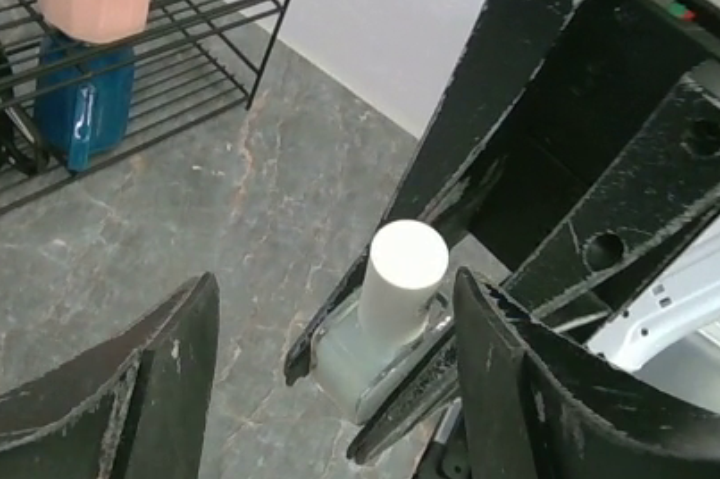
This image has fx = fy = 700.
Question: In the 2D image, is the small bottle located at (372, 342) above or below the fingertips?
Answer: Below

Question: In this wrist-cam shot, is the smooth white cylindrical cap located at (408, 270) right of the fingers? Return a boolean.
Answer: True

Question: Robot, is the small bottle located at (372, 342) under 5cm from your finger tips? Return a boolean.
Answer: True

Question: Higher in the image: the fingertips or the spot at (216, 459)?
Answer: The fingertips

